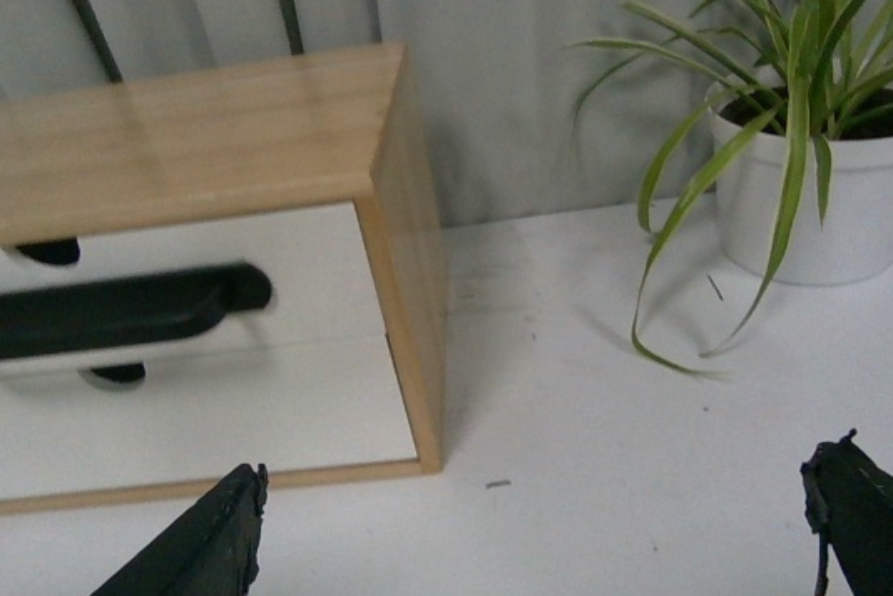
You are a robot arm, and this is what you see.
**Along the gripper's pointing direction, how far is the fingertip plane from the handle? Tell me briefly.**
The handle: 20.7 centimetres.

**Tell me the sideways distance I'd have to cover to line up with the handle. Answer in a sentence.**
My estimate is 18.9 centimetres to the left.

